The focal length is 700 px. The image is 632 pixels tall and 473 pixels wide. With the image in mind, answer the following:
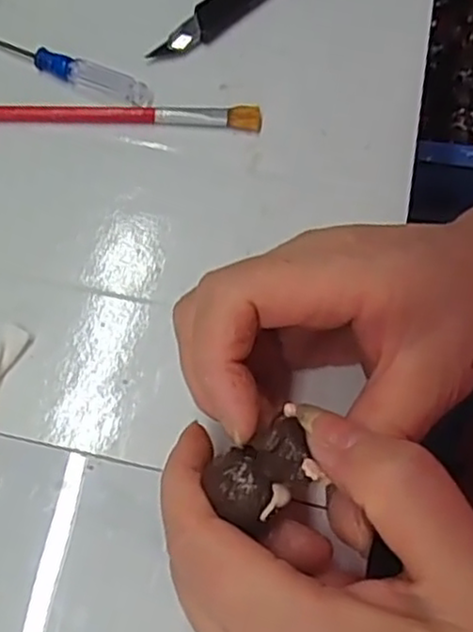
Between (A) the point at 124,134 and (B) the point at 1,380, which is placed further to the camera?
(A) the point at 124,134

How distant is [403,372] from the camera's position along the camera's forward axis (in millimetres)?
211

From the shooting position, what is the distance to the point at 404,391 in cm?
20.9

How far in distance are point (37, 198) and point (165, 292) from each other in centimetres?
6.9

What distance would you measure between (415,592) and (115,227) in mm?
177

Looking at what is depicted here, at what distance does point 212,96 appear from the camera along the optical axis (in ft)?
1.01

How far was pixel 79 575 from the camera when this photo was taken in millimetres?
236

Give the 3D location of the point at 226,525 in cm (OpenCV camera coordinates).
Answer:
(-0.3, 5.9, 19.6)

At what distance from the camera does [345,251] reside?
0.20 m

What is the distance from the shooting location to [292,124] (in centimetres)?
30.7

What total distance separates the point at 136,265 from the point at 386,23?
16.7cm

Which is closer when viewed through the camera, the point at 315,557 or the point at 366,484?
the point at 366,484

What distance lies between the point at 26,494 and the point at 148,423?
51 millimetres

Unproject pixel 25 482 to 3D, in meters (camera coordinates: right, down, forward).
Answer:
(-0.077, 0.061, 0.247)

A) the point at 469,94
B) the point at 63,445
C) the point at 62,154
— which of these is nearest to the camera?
the point at 63,445

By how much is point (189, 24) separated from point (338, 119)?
0.08 m

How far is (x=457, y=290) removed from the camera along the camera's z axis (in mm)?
216

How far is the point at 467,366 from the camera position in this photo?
21.9 cm

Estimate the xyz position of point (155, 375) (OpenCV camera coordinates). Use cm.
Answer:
(-3.1, 2.3, 26.4)

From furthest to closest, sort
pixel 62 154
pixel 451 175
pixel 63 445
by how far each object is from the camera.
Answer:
pixel 451 175 → pixel 62 154 → pixel 63 445

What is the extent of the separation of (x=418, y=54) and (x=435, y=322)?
0.546 feet

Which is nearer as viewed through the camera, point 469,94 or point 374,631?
point 374,631

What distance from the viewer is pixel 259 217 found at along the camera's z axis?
0.29m
